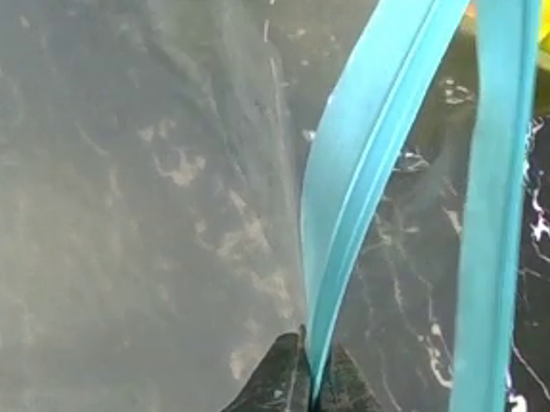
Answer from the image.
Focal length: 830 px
The spot at x=14, y=173 — depth? In mm, please. Number only.
Answer: 412
The spot at x=110, y=305 — depth? In mm, please. Number only.
Answer: 423
The spot at x=100, y=251 — depth? In mm, please. Number only.
Answer: 428
The spot at x=131, y=240 — depth? In mm, please. Number only.
Answer: 437
The spot at x=543, y=102 — depth? In mm, please. Number only.
Answer: 447
The spot at x=257, y=334 — depth? In mm, please. Number only.
Answer: 447
Straight-line distance, the spot at x=110, y=305 to the spot at x=14, y=173? In mm, please. Number only.
Answer: 80
